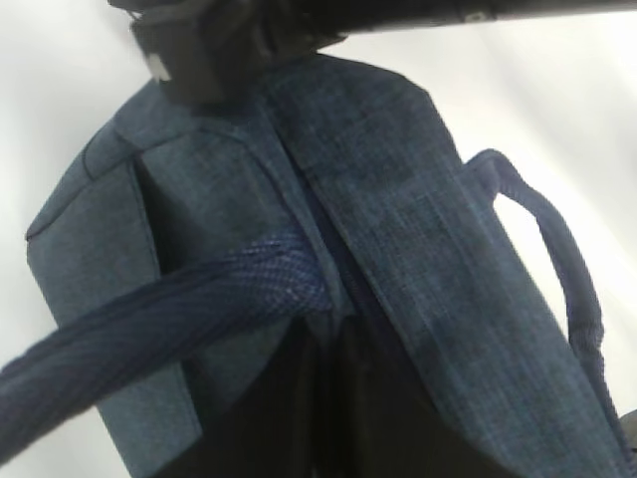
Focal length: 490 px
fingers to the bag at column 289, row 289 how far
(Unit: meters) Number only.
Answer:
0.020
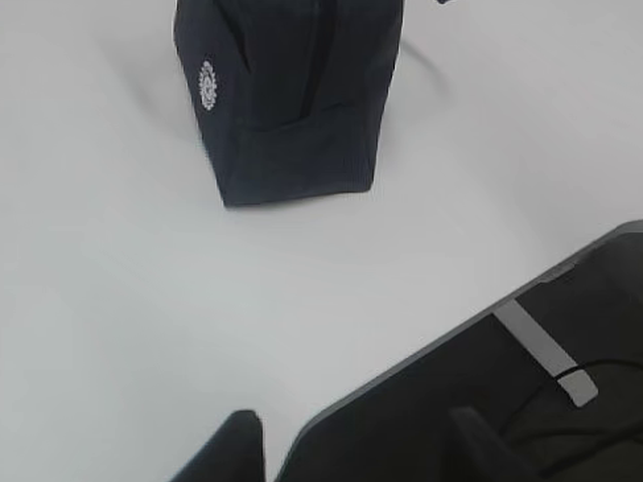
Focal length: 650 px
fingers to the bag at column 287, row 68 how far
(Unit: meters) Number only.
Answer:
0.329
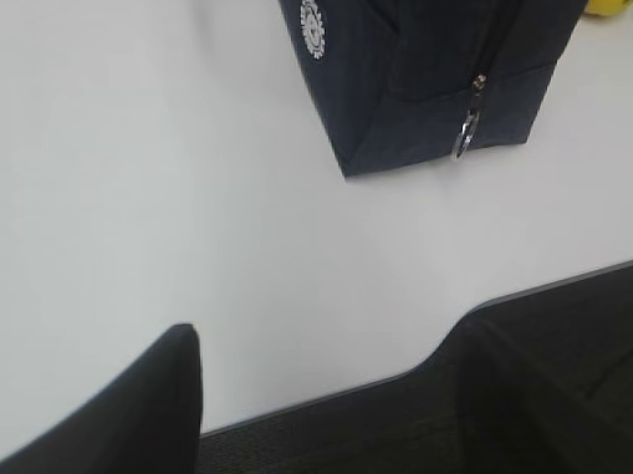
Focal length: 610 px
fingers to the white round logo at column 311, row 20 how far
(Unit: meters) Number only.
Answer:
0.249
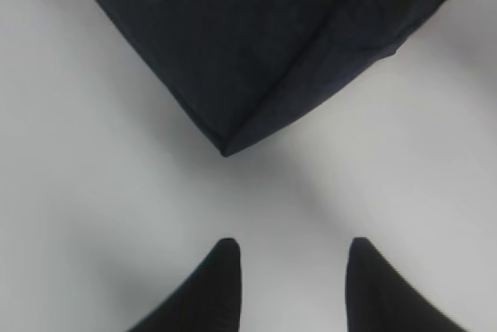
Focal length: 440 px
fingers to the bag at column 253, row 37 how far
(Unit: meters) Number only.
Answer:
0.069
